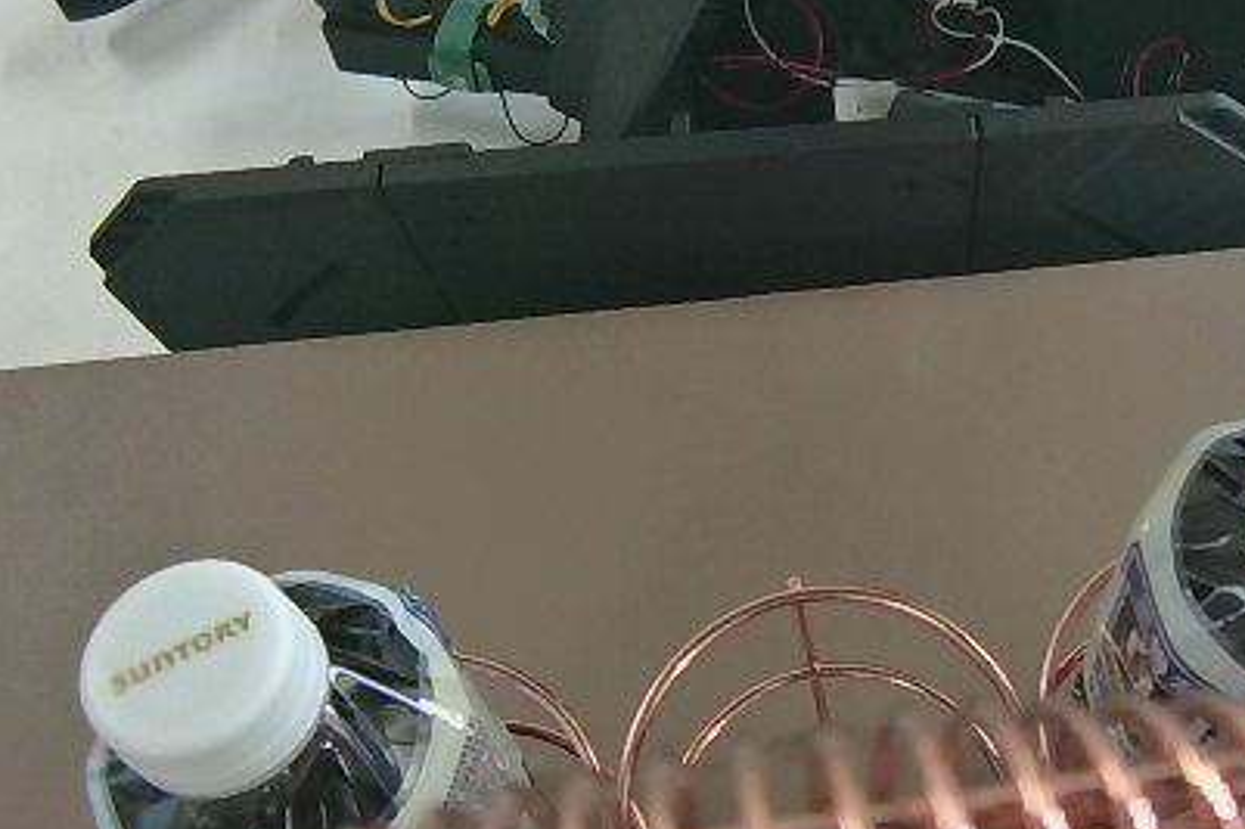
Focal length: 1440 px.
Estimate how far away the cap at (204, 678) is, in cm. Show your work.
Actual span ≈ 3.6 cm
Opposite edges: (121, 595), (288, 762)
Span in the image = √((288 − 121)² + (762 − 595)²) = 236 px
Distance = focal length × actual span ÷ span in the image = 1440 × 3.6 ÷ 236 = 22.0 cm
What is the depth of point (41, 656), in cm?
42.9
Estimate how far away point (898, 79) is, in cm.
51.2
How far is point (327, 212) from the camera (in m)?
0.45
